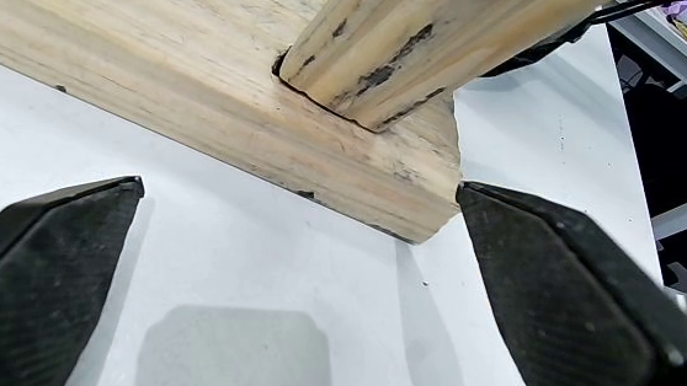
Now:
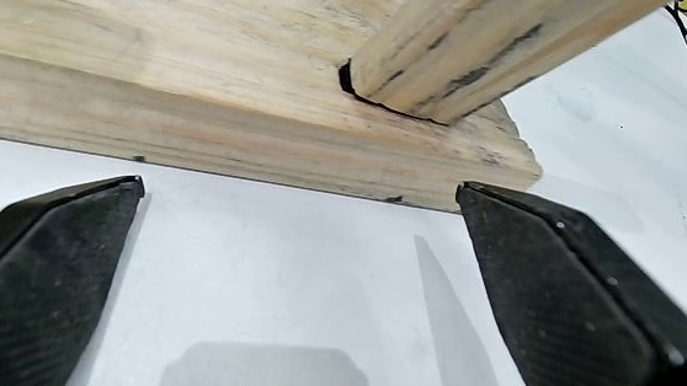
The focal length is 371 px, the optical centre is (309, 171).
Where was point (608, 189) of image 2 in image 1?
[498, 118]
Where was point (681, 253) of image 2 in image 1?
[556, 168]
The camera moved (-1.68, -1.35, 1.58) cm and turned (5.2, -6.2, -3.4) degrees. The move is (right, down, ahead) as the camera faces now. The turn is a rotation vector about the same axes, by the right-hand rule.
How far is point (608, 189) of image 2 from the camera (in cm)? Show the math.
Same point in image 1: (498, 118)
Lens distortion: small
With the camera's turn undone = (498, 118) rotated by (-5.2, 6.2, 3.4) degrees = (552, 163)
Parallax in x = 552 − 608 = -56 px
Pixels from centre = 552 − 309 = 243 px
Depth = (focal length × move right − pixels from centre × move ahead) ÷ parallax = (371 × (-1.68) − 243 × 1.58) ÷ (-56) = (-623.28 − 383.94) ÷ (-56) = -1007.22 ÷ (-56) = 18.0 cm
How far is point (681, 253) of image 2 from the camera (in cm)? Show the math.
Same point in image 1: (556, 168)
Lens distortion: small
With the camera's turn undone = (556, 168) rotated by (-5.2, 6.2, 3.4) degrees = (619, 220)
Parallax in x = 619 − 681 = -62 px
Pixels from centre = 619 − 309 = 310 px
Depth = (focal length × move right − pixels from centre × move ahead) ÷ parallax = (371 × (-1.68) − 310 × 1.58) ÷ (-62) = (-623.28 − 489.8) ÷ (-62) = -1113.08 ÷ (-62) = 18.0 cm
